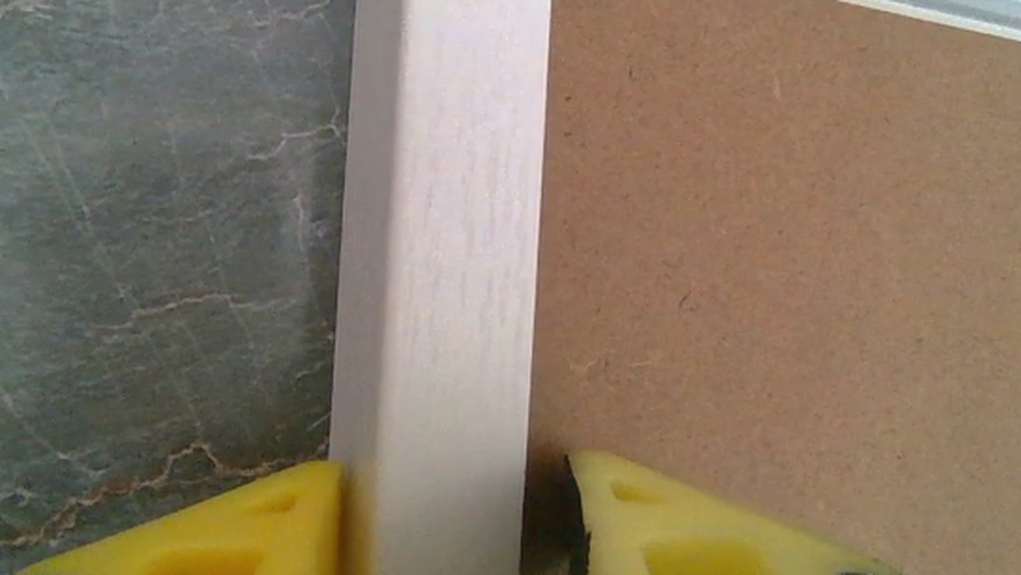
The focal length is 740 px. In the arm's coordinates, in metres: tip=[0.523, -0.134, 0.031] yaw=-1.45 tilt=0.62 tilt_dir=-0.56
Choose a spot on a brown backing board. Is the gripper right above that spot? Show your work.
Brown backing board: pixel (802, 268)
Spot straight below the gripper: (463, 495)
Gap right in the picture ≈ 0.061 m
Gap up in the picture ≈ 0.027 m
Picture right, in the arm's axes = (cos(yaw), sin(yaw)) = (cos(-1.45), sin(-1.45)) = (0.121, -0.993)
Picture up, in the arm's axes = (-sin(yaw), cos(yaw)) = (0.993, 0.121)
Move = gap right · picture right + gap up · picture up = 0.061 · (0.121, -0.993) + 0.027 · (0.993, 0.121) = (0.034, -0.057) m
Goal = tip + move = (0.523, -0.134) + (0.034, -0.057) = (0.557, -0.191) m
Distance to move = √(0.034² + (-0.057)²) = 0.066 m
Lined up (within 0.02 m)? 0.066 ≥ 0.02, so no
